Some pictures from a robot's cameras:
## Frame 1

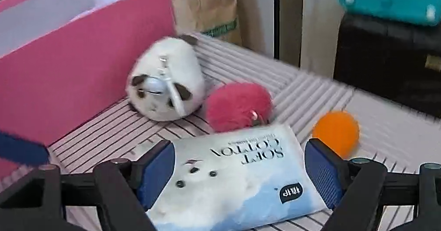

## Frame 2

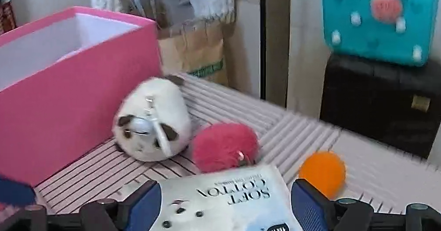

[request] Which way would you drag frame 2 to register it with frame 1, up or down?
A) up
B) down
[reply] A)
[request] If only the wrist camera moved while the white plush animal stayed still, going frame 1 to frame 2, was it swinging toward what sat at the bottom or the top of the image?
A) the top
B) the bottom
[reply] A)
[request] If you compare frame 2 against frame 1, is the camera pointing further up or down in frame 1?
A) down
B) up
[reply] A)
